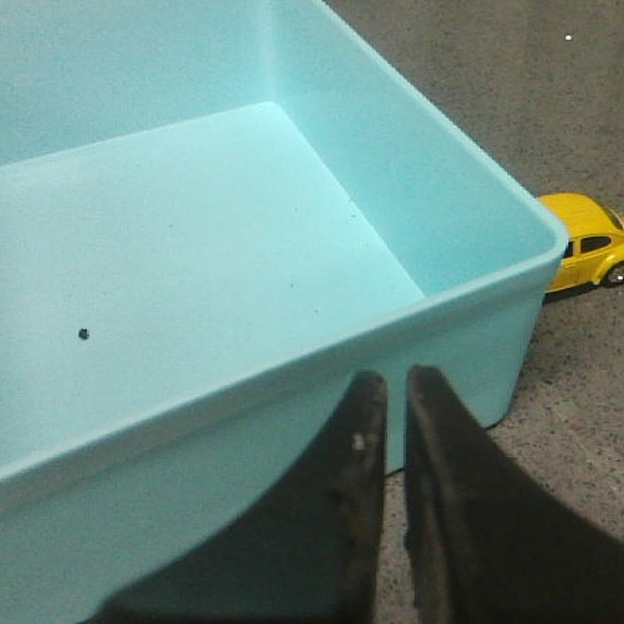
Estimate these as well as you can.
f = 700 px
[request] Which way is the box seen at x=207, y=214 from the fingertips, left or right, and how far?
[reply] left by 10.2 cm
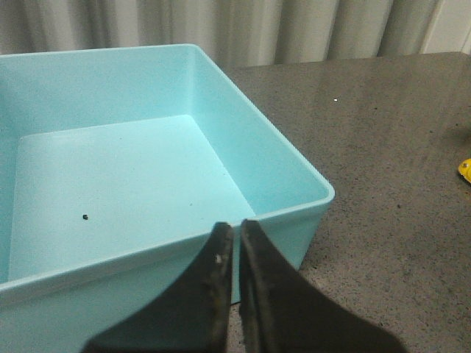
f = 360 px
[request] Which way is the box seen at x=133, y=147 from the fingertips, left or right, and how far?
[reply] left by 12.0 cm
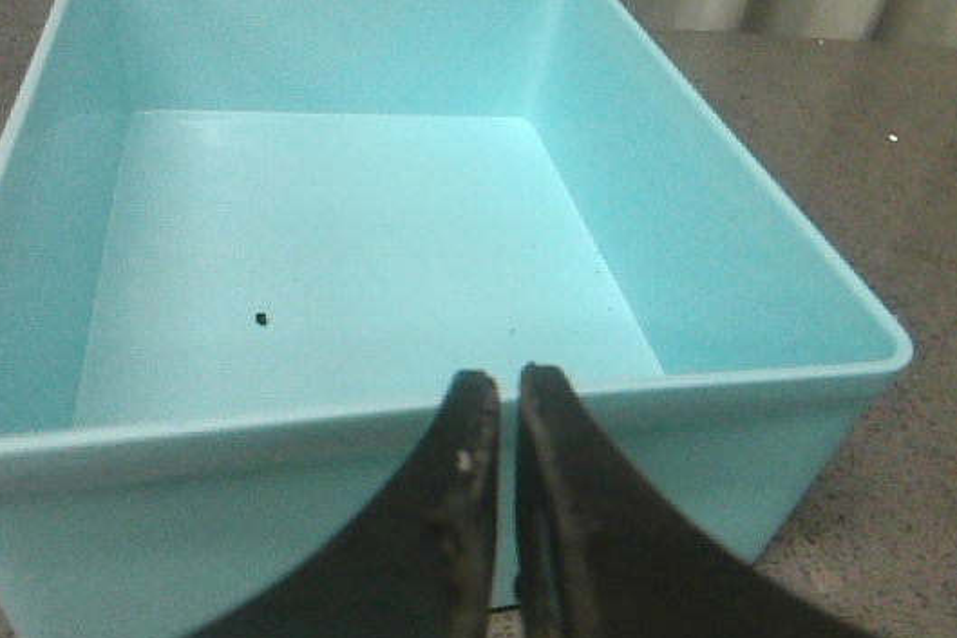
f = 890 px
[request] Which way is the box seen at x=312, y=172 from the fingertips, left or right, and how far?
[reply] left by 9.2 cm
